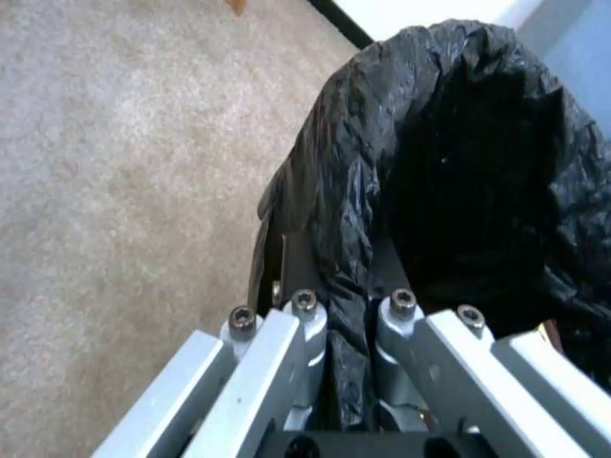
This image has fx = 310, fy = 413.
* **deeper of point (582, 135) and point (224, 124):** Point (224, 124).
* **camera-to-point (585, 147) distance:** 17.5 cm.
* **range to point (426, 62):** 13.5 cm.
* **distance from camera to point (10, 341):** 28.0 cm.
* **estimated 3D distance, point (224, 124) to point (582, 135):** 50.0 cm.
